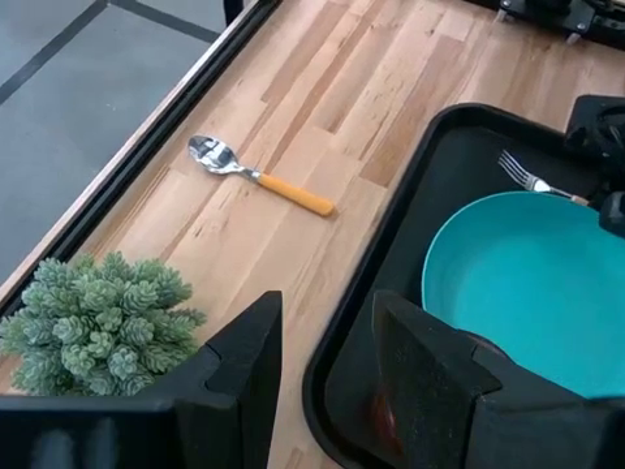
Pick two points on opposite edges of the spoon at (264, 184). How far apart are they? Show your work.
True size ≈ 18.8 cm
Edge pixels: (188, 142), (323, 216)
Apparent size = √((323 - 188)² + (216 - 142)²) = 154 px
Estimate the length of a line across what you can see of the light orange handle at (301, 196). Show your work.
True size ≈ 9.8 cm
Edge pixels: (260, 176), (333, 212)
Apparent size = √((333 - 260)² + (212 - 176)²) = 81 px
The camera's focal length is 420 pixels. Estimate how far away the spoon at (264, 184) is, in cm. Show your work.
Distance = focal length · true size / apparent size = 420 · 18.8 / 154 = 51.3 cm
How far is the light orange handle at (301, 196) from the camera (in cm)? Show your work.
Distance = focal length · true size / apparent size = 420 · 9.8 / 81 = 50.8 cm
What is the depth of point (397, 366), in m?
0.087
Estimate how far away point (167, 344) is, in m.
0.331
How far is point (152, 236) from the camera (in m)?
0.482
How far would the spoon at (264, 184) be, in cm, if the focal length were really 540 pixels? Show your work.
Distance = focal length · true size / apparent size = 540 · 18.8 / 154 = 65.9 cm
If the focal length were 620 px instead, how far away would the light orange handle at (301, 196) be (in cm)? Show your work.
Distance = focal length · true size / apparent size = 620 · 9.8 / 81 = 75.0 cm
